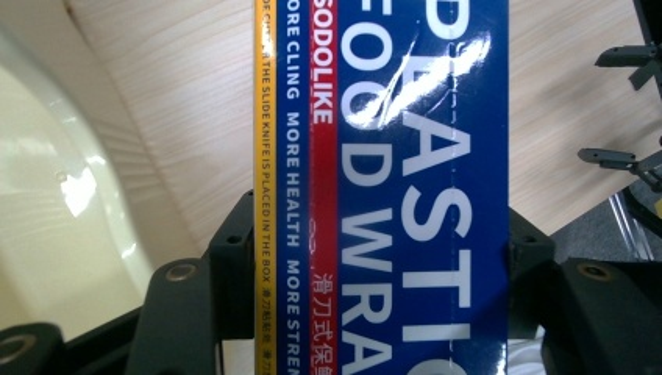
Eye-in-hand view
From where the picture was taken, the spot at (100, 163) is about 163 millimeters away.
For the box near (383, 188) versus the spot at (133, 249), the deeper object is the spot at (133, 249).
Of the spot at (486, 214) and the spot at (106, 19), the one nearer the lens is the spot at (486, 214).
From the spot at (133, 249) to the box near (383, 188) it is 135 millimeters.
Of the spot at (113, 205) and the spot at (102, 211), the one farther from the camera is the spot at (102, 211).
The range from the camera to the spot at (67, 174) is 279 millimeters.
